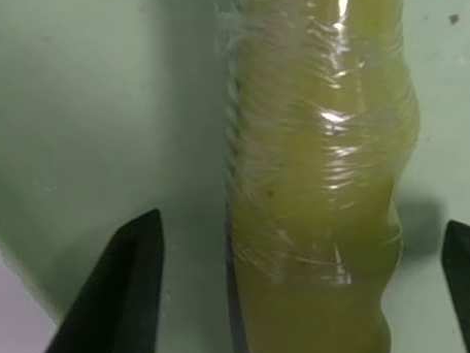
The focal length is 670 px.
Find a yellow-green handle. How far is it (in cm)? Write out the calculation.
Position in the image: (317, 248)
Opposite edges: (229, 199), (393, 204)
Size in pixels = sqrt((393 - 229)^2 + (204 - 199)^2) = 164 px
Real size: about 2.5 cm
Distance = focal length * real size / size in pixels = 670 * 2.5 / 164 = 10.2 cm
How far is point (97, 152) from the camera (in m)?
0.123
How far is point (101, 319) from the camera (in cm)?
10.5
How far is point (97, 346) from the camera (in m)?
0.101
